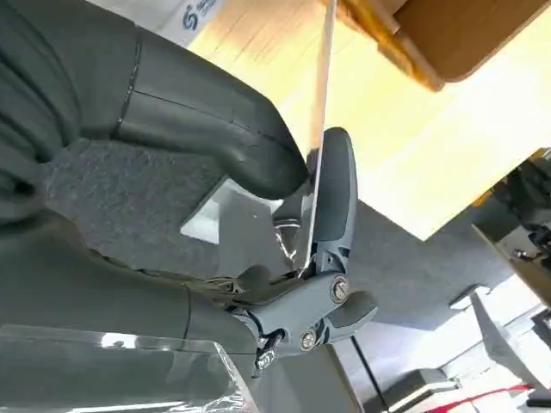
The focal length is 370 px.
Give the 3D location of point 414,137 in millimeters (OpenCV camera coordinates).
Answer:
(145, -72, 379)

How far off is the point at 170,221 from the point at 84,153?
39.2 cm

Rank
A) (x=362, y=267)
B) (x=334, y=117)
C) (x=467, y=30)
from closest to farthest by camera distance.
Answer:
(x=467, y=30), (x=334, y=117), (x=362, y=267)

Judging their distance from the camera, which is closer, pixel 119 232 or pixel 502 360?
pixel 119 232

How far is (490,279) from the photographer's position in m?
3.138

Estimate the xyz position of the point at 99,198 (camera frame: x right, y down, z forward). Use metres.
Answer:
(-0.558, -0.026, 1.223)

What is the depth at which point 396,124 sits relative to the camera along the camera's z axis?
1.172 feet

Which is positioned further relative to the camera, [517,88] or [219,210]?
[219,210]

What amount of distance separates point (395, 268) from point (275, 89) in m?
2.251

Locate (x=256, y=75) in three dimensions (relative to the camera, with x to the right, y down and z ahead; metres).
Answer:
(-0.013, -0.097, 0.276)

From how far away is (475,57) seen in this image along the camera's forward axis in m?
0.152

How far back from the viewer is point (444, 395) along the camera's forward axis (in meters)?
4.735

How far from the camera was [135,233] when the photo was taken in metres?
1.379

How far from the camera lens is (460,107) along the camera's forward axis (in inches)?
14.57

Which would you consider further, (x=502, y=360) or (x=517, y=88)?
(x=502, y=360)

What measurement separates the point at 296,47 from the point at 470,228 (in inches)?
95.77

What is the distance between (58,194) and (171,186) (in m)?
0.331

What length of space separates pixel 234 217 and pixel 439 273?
1938 millimetres

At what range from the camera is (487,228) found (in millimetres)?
2315

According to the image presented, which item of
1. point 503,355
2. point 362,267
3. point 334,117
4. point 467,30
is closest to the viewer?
point 467,30

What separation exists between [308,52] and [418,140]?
17.2 cm

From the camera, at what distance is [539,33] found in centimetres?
33.4

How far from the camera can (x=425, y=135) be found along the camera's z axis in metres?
0.382
